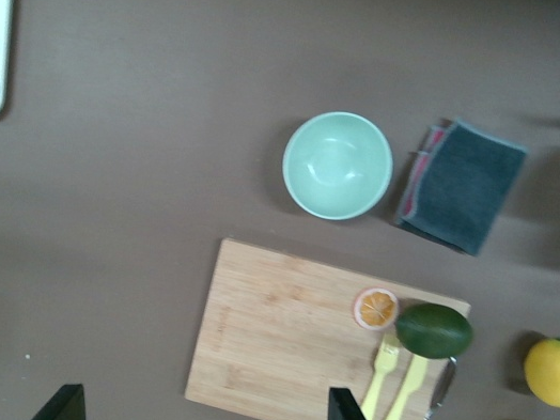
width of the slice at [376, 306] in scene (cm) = 5.5
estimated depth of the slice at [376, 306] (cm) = 52.9
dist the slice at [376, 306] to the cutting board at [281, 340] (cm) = 13.1
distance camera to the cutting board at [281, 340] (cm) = 55.3
